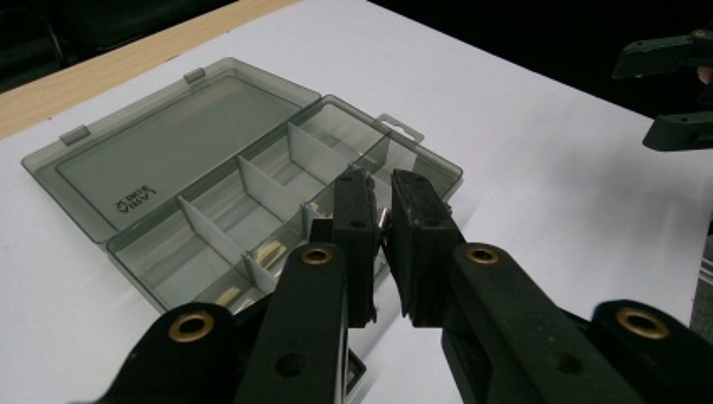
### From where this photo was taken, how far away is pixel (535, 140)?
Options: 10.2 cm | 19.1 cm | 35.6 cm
35.6 cm

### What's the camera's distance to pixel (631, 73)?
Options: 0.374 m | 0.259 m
0.259 m

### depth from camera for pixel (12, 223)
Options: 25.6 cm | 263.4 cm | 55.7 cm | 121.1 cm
25.6 cm

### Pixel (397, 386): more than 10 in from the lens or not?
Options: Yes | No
No

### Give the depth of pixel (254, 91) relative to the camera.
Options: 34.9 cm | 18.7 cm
34.9 cm

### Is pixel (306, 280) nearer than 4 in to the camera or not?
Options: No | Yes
Yes

